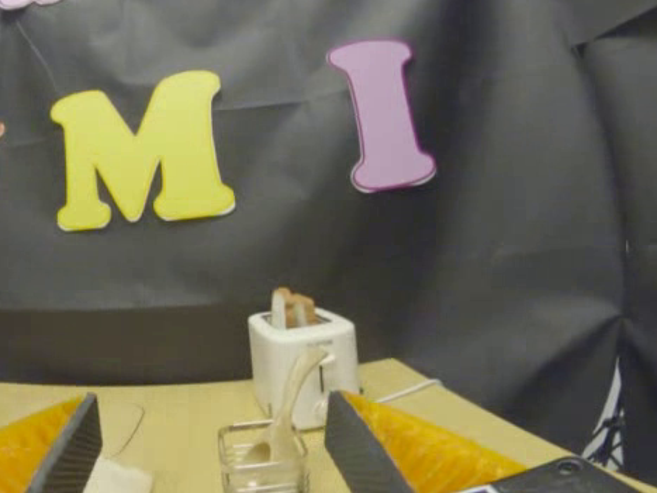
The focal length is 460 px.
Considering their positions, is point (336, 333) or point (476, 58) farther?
point (476, 58)

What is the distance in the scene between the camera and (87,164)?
776 mm

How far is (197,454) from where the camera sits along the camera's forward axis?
0.50m

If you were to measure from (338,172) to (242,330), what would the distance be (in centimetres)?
35.6

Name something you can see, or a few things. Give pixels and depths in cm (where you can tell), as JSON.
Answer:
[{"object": "wooden spoon", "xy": [284, 426], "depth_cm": 39.0}, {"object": "clear chopstick holder", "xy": [265, 485]}]

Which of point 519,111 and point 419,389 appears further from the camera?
point 519,111

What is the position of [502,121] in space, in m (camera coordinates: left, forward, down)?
(-0.338, 0.796, -0.251)

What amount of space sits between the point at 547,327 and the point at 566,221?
0.21 metres

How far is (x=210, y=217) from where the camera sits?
78.7 centimetres

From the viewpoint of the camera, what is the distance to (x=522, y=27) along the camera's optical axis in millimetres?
773

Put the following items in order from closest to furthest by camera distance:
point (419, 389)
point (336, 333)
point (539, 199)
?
point (336, 333), point (419, 389), point (539, 199)

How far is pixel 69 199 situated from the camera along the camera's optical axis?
2.533 ft

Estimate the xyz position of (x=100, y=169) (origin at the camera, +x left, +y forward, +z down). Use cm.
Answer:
(42.0, 77.8, -16.6)

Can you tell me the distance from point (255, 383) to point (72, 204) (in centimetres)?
50.7

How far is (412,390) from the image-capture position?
27.56 inches

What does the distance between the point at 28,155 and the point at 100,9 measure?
0.41 m

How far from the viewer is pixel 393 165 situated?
79.0cm

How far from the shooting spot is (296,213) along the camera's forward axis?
790 mm
